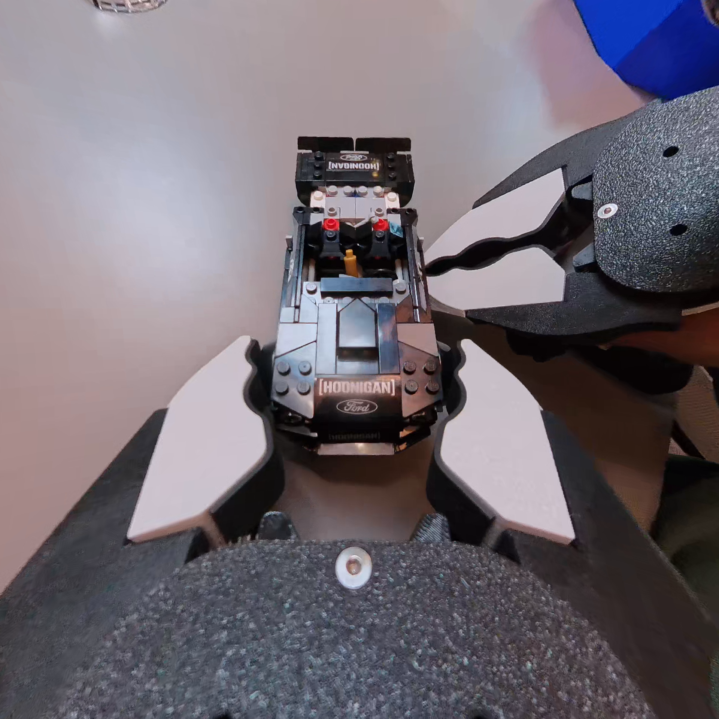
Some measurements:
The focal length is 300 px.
Q1. How far does the camera sit from the spot at pixel (671, 135)? A rough figure will do.
A1. ~10 cm.

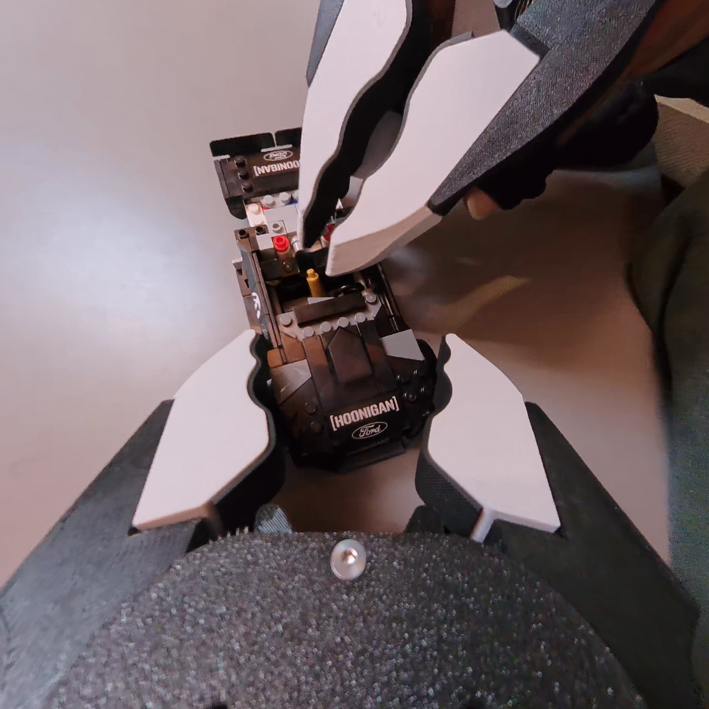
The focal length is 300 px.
Q2. How far does the camera sit from the spot at pixel (0, 639)? A rough figure will do.
A2. ~10 cm.

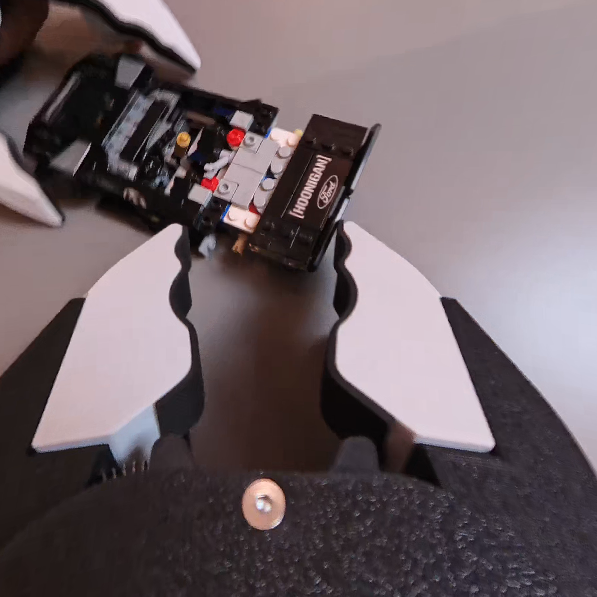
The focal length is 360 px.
Q3. How far does the camera sit from the spot at pixel (279, 147)? A rough figure will do.
A3. ~15 cm.

